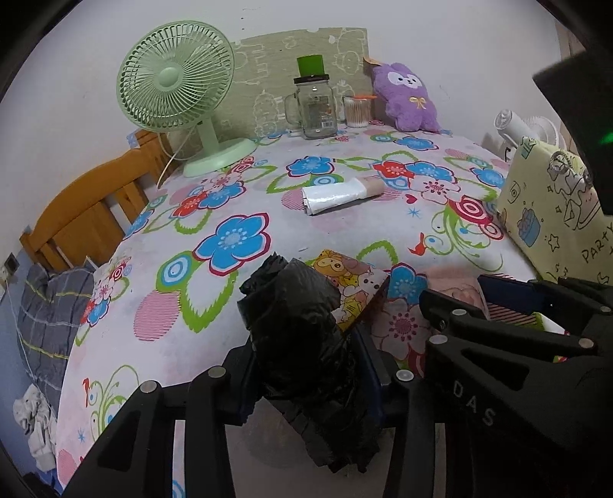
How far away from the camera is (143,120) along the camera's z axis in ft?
0.91

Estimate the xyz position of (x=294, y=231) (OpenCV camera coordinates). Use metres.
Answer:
(-0.014, -0.034, 0.223)

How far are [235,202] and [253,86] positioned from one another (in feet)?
1.30

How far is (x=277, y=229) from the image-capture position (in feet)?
0.75

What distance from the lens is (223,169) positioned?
403 mm

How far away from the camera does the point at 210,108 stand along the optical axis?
1.046 feet

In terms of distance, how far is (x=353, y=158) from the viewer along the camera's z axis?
1.106 ft

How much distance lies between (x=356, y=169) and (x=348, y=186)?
0.09 metres

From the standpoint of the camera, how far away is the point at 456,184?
24.8 cm

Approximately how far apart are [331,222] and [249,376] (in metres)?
0.17

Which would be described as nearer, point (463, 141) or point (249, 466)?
point (249, 466)

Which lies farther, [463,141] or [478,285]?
[463,141]

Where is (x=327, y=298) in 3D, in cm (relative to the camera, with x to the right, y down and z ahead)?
(0.8, 1.3, 9.6)

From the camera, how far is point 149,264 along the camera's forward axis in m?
0.23

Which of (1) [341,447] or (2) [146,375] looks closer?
(1) [341,447]

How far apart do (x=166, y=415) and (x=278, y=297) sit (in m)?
0.06

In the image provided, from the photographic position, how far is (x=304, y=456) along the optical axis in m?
0.09

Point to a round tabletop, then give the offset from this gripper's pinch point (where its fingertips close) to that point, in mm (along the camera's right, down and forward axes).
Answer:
(345, 226), offset (34, -73, 86)
